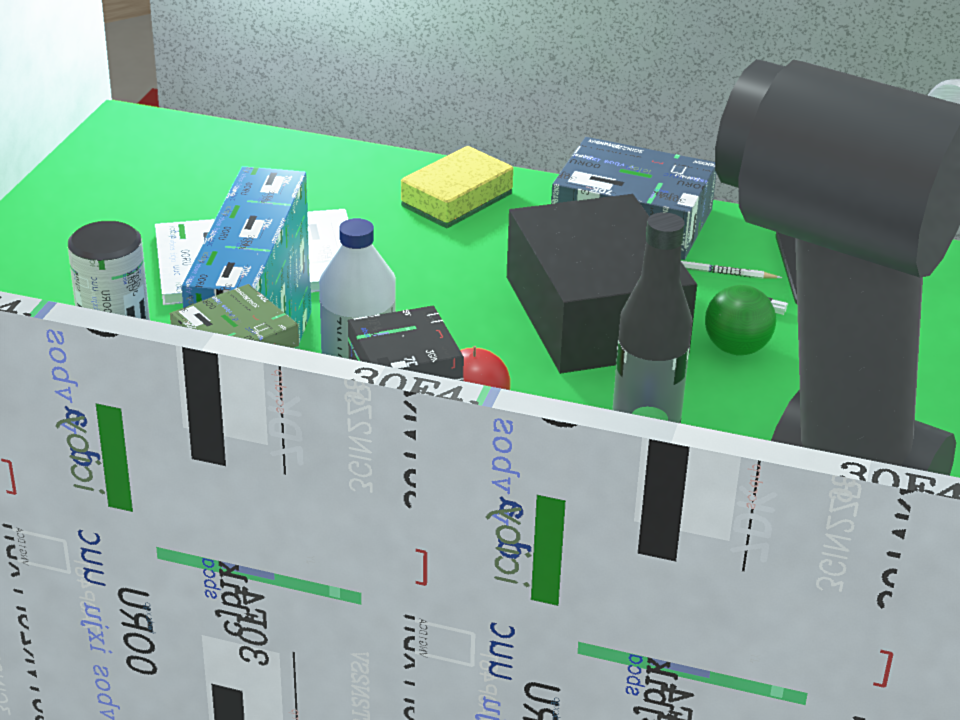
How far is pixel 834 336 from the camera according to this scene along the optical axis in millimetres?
1131

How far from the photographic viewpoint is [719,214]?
6.222ft

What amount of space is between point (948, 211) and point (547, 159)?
1138 mm

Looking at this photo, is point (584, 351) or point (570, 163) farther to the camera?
point (570, 163)

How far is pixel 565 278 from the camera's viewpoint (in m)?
1.63

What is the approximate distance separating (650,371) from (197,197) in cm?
64.1

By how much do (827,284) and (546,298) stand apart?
0.58m

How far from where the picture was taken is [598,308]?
161.7 cm

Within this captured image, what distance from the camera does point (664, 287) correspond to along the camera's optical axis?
144.4cm

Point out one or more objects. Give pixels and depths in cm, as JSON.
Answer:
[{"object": "ball", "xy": [740, 320], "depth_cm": 163.7}, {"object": "can", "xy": [109, 268], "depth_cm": 157.7}]

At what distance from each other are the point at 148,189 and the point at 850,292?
3.340 feet

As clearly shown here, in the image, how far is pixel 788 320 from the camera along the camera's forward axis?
1732 mm

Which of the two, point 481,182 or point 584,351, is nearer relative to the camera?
point 584,351

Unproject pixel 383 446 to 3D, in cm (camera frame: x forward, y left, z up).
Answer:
(109.0, 5.9, -5.3)

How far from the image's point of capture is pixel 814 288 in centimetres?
110.9

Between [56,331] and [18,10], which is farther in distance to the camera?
[18,10]

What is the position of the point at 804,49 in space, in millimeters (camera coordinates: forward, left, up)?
(1980, -363, 347)

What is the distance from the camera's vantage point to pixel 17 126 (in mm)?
1889
